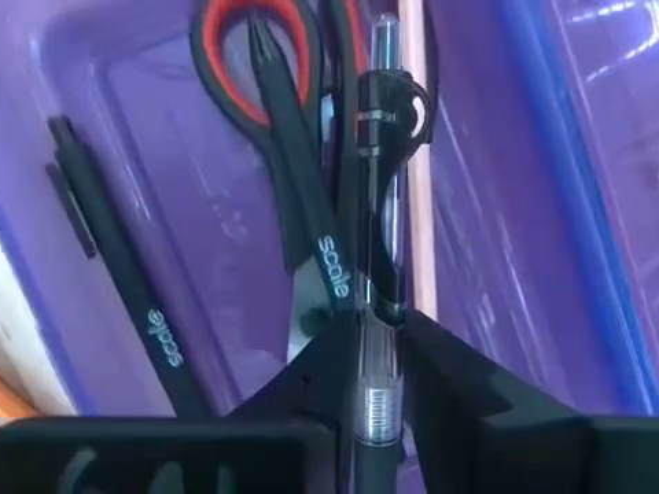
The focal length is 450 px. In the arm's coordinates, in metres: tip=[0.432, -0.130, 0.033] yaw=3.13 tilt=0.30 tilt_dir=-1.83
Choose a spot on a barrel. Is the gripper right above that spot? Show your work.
Barrel: pixel (372, 358)
Spot straight below the gripper: (377, 326)
Gap right in the image ~ -0.003 m
Gap up in the image ~ -0.005 m
Image right, in the arm's axes = (cos(yaw), sin(yaw)) = (cos(3.13), sin(3.13)) = (-1.000, 0.012)
Image up, in the arm's axes = (-sin(yaw), cos(yaw)) = (-0.012, -1.000)
Move = gap right * image right + gap up * image up = -0.003 * (-1.000, 0.012) + (-0.005) * (-0.012, -1.000) = (0.003, 0.005) m
Target = tip + move = (0.432, -0.130) + (0.003, 0.005) = (0.435, -0.125) m
Distance to move = sqrt(0.003**2 + 0.005**2) = 0.006 m
Lined up (within 0.02 m)? 0.006 < 0.02, so yes
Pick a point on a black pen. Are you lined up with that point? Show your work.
Black pen: pixel (376, 206)
Spot straight below the gripper: (377, 326)
Gap right in the image ~ -0.001 m
Gap up in the image ~ 0.029 m
Image right, in the arm's axes = (cos(yaw), sin(yaw)) = (cos(3.13), sin(3.13)) = (-1.000, 0.012)
Image up, in the arm's axes = (-sin(yaw), cos(yaw)) = (-0.012, -1.000)
Move = gap right * image right + gap up * image up = -0.001 * (-1.000, 0.012) + 0.029 * (-0.012, -1.000) = (0.001, -0.029) m
Target = tip + move = (0.432, -0.130) + (0.001, -0.029) = (0.433, -0.159) m
Distance to move = sqrt(0.001**2 + (-0.029)**2) = 0.029 m
Lined up (within 0.02 m)? 0.029 >= 0.02, so no
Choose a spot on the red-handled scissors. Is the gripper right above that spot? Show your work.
Red-handled scissors: pixel (251, 52)
Spot straight below the gripper: (377, 326)
Gap right in the image ~ -0.033 m
Gap up in the image ~ 0.076 m
Image right, in the arm's axes = (cos(yaw), sin(yaw)) = (cos(3.13), sin(3.13)) = (-1.000, 0.012)
Image up, in the arm's axes = (-sin(yaw), cos(yaw)) = (-0.012, -1.000)
Move = gap right * image right + gap up * image up = -0.033 * (-1.000, 0.012) + 0.076 * (-0.012, -1.000) = (0.032, -0.076) m
Target = tip + move = (0.432, -0.130) + (0.032, -0.076) = (0.464, -0.206) m
Distance to move = sqrt(0.032**2 + (-0.076)**2) = 0.082 m
Lined up (within 0.02 m)? 0.082 >= 0.02, so no
